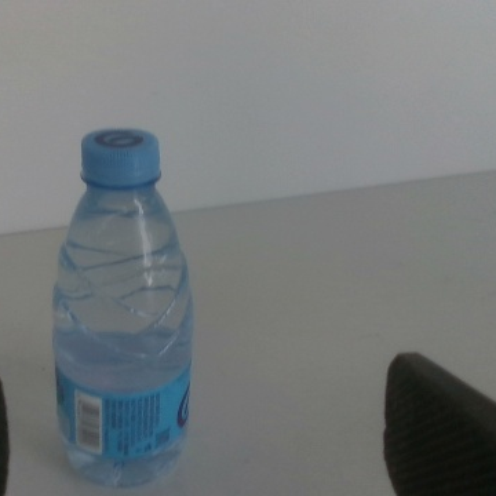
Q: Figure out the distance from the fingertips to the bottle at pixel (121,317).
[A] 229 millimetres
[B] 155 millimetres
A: B
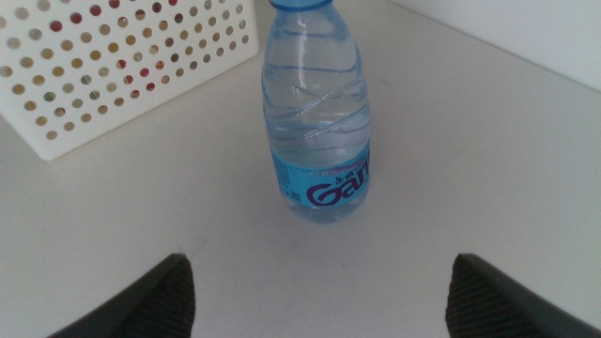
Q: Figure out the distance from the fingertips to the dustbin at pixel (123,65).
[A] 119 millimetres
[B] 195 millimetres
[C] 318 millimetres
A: C
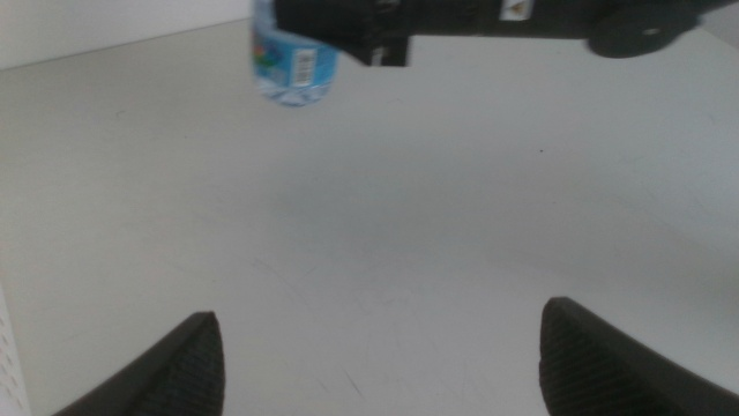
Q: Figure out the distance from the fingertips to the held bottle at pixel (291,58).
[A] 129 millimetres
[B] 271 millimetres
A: B
